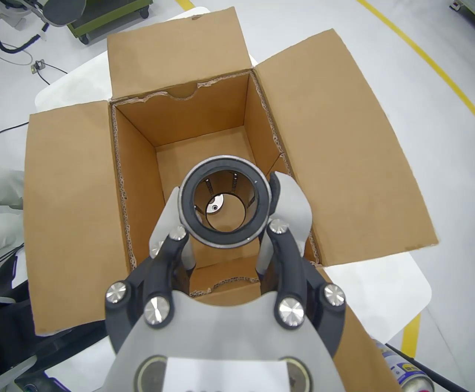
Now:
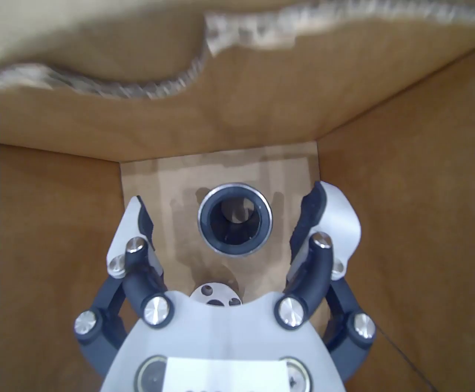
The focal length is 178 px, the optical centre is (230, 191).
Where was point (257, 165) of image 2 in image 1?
[219, 138]
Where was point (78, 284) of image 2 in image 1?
[146, 183]
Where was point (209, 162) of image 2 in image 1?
[198, 140]
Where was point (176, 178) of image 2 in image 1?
[183, 149]
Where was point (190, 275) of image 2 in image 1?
hidden
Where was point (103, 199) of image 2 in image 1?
[150, 158]
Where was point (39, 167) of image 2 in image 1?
[135, 133]
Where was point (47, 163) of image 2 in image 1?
[136, 133]
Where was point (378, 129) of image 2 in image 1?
[247, 106]
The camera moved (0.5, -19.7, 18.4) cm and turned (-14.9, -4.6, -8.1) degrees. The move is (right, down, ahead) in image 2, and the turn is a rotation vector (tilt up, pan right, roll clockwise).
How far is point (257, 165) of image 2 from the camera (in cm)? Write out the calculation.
Same point in image 1: (219, 138)
Lens distortion: small
Corrected for the turn = (219, 138) rotated by (14.9, 4.6, 8.1) degrees = (245, 82)
Parallax in y = 82 - 165 = -83 px
Pixels from centre = 82 - 191 = -109 px
Depth = (focal length × move down - pixels from centre × move ahead) / parallax = (178 × (-19.7) - (-109) × 18.4) / (-83) = (-3506.6 - (-2005.6)) / (-83) = -1501 / (-83) = 18.1 cm
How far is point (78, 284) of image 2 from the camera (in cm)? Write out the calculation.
Same point in image 1: (146, 183)
Lens distortion: too large to triangulate
Depth by eye ≈ 14.0 cm
